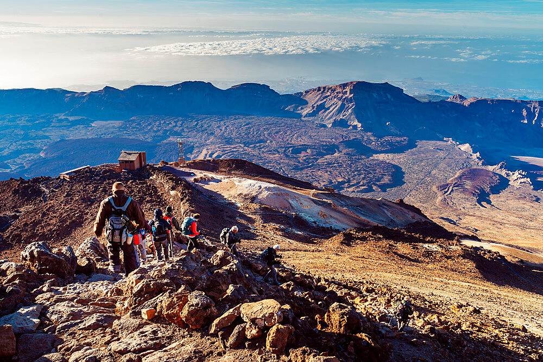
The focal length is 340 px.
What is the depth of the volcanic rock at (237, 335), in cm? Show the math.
Edge pixels: (245, 323), (230, 348)
Physical size ≈ 38.0 cm
Size in the image = √((245 - 230)² + (348 - 323)²) = 29 px
Distance from the camera = focal length · physical size / size in the image = 340 · 38.0 / 29 = 445.5 cm
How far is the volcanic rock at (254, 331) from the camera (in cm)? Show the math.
Edge pixels: (249, 321), (249, 339)
Physical size ≈ 22.6 cm
Size in the image = 339 - 321 = 18 px
Distance from the camera = focal length · physical size / size in the image = 340 · 22.6 / 18 = 426.9 cm
